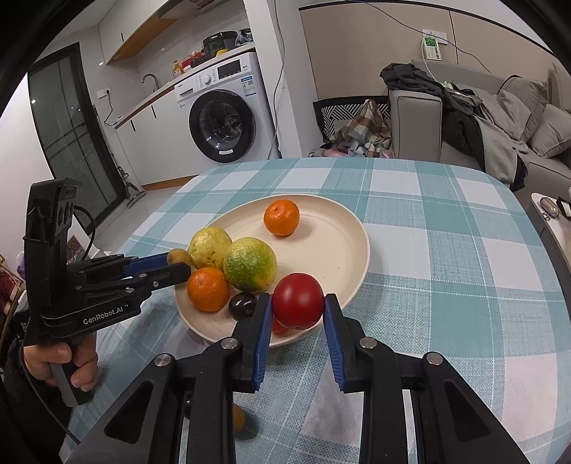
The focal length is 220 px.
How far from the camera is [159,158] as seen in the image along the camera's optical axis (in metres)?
1.683

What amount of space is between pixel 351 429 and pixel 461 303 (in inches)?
5.36

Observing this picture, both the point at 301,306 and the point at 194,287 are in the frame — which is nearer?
the point at 301,306

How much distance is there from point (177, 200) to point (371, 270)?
416mm

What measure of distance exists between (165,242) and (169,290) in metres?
0.114

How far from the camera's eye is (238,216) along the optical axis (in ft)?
0.936

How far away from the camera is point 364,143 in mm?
1290

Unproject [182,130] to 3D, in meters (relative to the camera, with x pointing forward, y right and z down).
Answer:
(1.390, -0.757, -0.754)

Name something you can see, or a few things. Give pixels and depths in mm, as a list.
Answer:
- large red tomato (298, 299): 107 mm
- small orange-yellow fruit (238, 419): 103 mm
- cream plate (341, 228): 233 mm

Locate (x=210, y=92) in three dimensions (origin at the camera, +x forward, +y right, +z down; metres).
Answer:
(1.031, -0.432, -0.791)

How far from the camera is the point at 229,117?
140.0 centimetres

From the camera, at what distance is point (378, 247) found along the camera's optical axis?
0.216 m

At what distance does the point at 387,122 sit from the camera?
1272mm

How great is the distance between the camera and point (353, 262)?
0.638 feet

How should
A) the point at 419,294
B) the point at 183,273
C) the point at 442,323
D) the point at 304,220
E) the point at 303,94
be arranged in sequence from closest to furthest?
1. the point at 442,323
2. the point at 419,294
3. the point at 183,273
4. the point at 304,220
5. the point at 303,94

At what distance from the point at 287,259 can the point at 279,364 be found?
0.354ft

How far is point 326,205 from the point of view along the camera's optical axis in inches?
9.98
